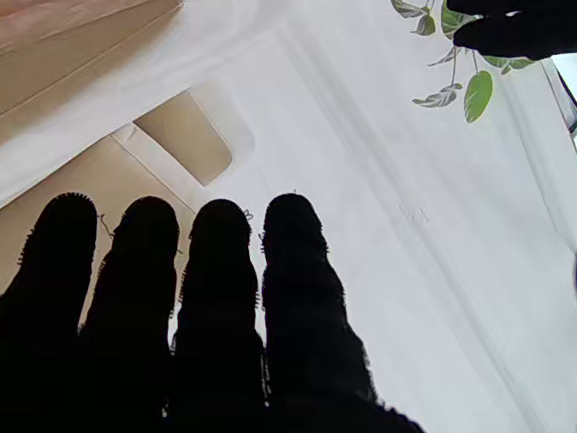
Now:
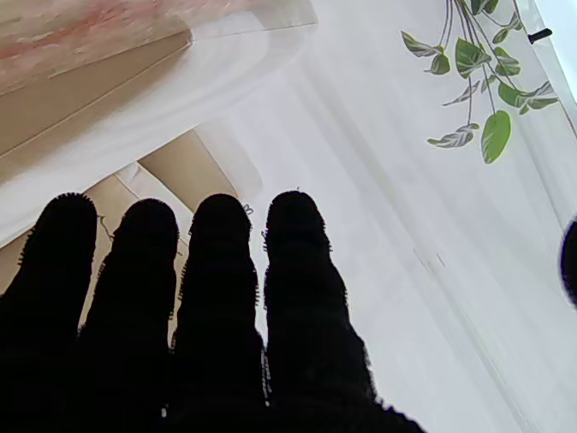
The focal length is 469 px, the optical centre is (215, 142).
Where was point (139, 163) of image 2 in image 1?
[134, 123]
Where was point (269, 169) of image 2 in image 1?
[260, 127]
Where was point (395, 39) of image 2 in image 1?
[382, 0]
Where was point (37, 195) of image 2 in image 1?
[36, 155]
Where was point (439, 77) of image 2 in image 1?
[425, 38]
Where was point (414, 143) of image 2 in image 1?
[400, 103]
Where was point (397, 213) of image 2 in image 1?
[384, 170]
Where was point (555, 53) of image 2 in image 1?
hidden
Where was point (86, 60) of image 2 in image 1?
[78, 20]
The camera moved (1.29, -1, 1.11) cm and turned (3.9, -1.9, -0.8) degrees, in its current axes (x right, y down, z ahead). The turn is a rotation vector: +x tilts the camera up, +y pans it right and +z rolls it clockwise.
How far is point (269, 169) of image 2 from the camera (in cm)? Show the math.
In image 1: (260, 127)
Lens distortion: small
Without the rotation = (260, 127) rotated by (-3.9, 1.9, 0.8) degrees = (276, 160)
Disparity in y = 160 - 169 = -9 px, too small to triangulate
Depth ≈ 66.1 cm
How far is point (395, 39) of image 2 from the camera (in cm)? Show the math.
In image 1: (382, 0)
Lens distortion: small
Without the rotation = (382, 0) rotated by (-3.9, 1.9, 0.8) degrees = (398, 35)
Disparity in y = 35 - 39 = -4 px, too small to triangulate
Depth ≈ 85.5 cm
